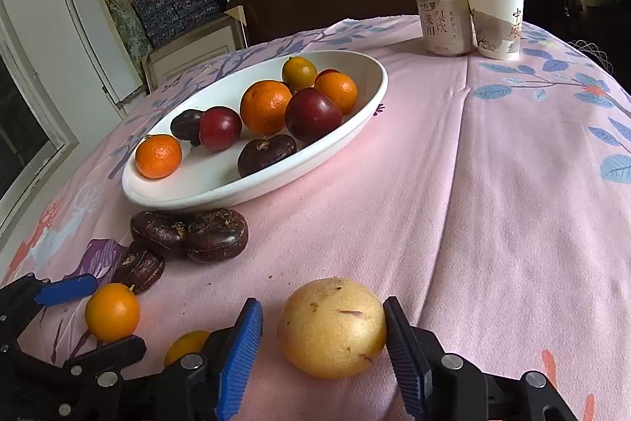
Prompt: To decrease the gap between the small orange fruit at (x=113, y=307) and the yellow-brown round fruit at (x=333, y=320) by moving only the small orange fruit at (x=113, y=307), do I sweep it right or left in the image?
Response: right

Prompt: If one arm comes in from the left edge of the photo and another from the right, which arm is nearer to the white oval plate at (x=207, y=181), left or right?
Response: left

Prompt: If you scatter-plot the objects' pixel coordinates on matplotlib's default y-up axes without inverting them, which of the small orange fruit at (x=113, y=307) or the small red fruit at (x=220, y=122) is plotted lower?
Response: the small red fruit

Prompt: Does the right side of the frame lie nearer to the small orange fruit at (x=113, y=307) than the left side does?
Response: no

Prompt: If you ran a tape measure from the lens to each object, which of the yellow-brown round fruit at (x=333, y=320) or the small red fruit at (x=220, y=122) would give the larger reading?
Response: the small red fruit

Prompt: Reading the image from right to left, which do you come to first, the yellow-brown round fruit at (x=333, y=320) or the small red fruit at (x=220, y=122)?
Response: the yellow-brown round fruit

